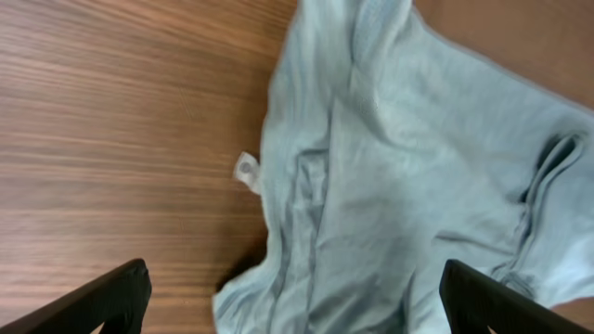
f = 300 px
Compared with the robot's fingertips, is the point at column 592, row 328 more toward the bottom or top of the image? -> bottom
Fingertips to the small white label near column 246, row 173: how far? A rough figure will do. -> 9cm
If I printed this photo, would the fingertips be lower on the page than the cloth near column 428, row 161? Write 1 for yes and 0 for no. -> 1
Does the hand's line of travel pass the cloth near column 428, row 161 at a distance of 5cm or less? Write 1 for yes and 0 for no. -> 0
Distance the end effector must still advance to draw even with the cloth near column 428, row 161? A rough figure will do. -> 13cm
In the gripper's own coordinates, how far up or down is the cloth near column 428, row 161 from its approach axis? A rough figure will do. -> 2cm down
